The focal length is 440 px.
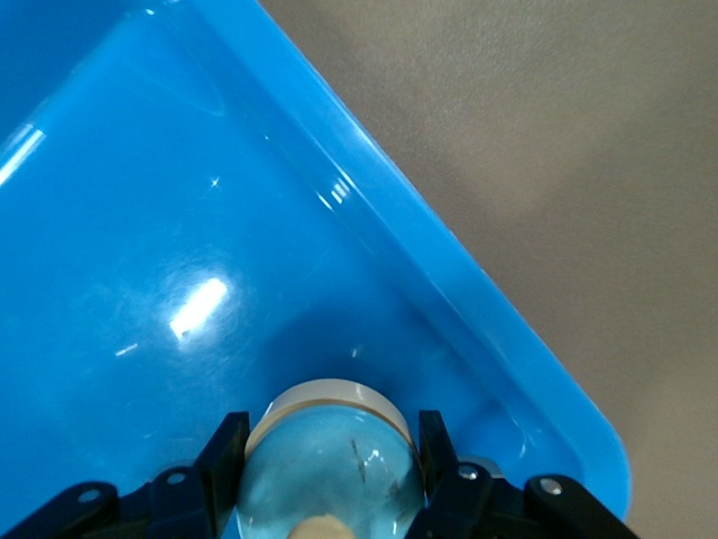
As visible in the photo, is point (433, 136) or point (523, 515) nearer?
point (523, 515)

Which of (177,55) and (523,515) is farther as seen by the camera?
(177,55)

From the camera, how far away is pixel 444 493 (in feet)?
0.336

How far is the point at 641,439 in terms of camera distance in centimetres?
16.8

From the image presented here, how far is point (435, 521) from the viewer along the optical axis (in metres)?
0.087

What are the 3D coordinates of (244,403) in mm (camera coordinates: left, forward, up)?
(46, 169, -52)

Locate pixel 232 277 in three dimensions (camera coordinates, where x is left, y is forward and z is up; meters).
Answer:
(0.048, 0.162, -0.002)

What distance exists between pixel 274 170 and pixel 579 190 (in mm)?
110

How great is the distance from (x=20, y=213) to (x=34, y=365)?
0.195 feet

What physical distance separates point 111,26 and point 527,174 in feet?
0.503

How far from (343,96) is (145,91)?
0.070m

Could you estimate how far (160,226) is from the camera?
0.161 m

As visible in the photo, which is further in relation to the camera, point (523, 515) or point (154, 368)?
point (154, 368)

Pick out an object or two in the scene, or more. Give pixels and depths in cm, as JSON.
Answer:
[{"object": "pale-blue domed bell", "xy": [333, 464], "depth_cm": 12.4}]

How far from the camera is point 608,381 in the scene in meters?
0.165

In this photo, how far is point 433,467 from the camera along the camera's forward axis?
0.120m

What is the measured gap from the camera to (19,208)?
161mm

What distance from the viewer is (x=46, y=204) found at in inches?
6.32
